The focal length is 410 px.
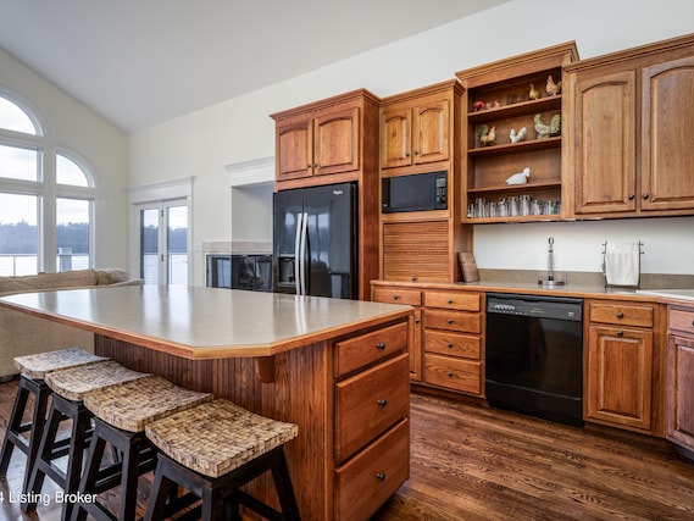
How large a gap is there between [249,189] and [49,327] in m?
2.67

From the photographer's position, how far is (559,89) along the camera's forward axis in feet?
9.62

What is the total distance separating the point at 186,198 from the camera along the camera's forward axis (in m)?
5.88

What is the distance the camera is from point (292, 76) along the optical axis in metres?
4.63

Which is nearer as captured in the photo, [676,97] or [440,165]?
[676,97]

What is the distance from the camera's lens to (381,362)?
1.68 m

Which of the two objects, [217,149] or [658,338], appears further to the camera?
[217,149]

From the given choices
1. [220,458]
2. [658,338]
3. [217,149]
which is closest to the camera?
[220,458]

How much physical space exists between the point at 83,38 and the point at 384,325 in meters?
5.47

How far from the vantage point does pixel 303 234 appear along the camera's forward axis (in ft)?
12.1

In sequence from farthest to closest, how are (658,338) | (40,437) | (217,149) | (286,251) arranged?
(217,149), (286,251), (658,338), (40,437)

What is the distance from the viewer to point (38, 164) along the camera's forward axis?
6079 millimetres

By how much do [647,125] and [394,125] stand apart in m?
1.80

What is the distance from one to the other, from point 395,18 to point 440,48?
481mm

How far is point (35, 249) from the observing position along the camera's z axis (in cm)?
610

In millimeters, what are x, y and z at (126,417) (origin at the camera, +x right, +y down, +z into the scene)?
(-725, 517, 1340)

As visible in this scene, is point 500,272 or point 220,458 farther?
point 500,272

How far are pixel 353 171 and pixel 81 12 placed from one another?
369 centimetres

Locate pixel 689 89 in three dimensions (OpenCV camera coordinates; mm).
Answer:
(2012, -1002, 2367)

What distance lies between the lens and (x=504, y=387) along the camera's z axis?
2.78 metres

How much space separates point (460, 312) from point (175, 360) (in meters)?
1.94

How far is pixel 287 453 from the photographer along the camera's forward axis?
59.4 inches

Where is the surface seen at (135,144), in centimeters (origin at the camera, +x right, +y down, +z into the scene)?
(-349, -192, 675)
